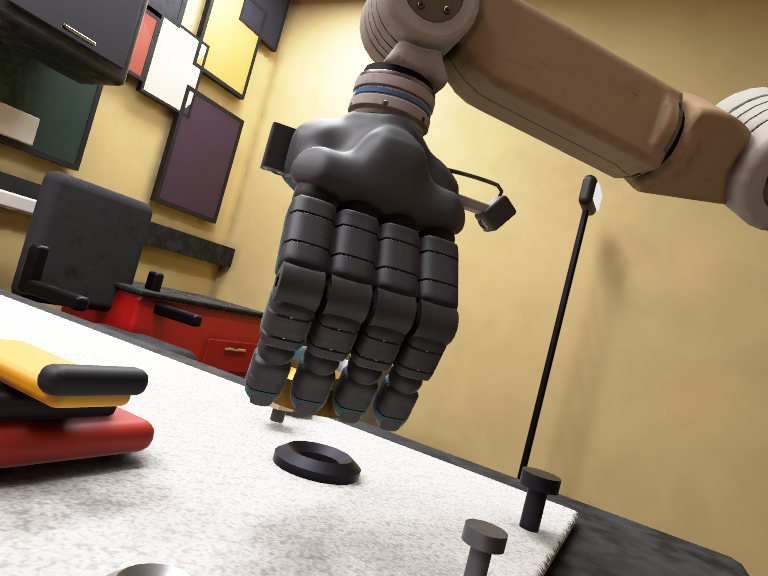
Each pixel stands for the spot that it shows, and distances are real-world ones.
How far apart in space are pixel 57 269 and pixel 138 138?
4.042 ft

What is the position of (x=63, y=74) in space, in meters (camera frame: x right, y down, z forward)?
(-1.431, -0.953, 2.504)

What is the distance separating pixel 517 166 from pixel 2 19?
234.4cm

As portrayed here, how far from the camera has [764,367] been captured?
240.2cm

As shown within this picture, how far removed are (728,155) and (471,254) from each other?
2619 mm

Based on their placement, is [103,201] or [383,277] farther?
[103,201]

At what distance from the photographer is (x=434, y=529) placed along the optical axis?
0.448 meters

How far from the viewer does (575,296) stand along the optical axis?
9.141 ft

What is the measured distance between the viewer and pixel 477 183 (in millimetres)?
3109

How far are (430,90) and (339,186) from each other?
4.27 inches

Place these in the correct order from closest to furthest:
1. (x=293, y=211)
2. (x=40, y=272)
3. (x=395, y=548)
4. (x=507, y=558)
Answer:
(x=293, y=211) < (x=395, y=548) < (x=507, y=558) < (x=40, y=272)

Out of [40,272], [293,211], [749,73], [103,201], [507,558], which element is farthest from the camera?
[749,73]

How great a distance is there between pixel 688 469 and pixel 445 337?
260.5 centimetres

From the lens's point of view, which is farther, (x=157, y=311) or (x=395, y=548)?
(x=157, y=311)

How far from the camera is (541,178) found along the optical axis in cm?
295.7

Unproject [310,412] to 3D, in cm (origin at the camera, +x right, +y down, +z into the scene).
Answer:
(-4.6, 7.8, 34.9)

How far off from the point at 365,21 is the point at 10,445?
0.368 m

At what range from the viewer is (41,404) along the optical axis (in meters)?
0.364

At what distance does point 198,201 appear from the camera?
3479 millimetres

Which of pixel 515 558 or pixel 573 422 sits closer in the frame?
pixel 515 558

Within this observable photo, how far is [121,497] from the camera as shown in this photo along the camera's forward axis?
0.358 metres

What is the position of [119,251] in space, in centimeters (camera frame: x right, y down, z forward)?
(-110.6, -15.3, 234.5)

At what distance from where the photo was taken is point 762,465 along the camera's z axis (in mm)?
2351
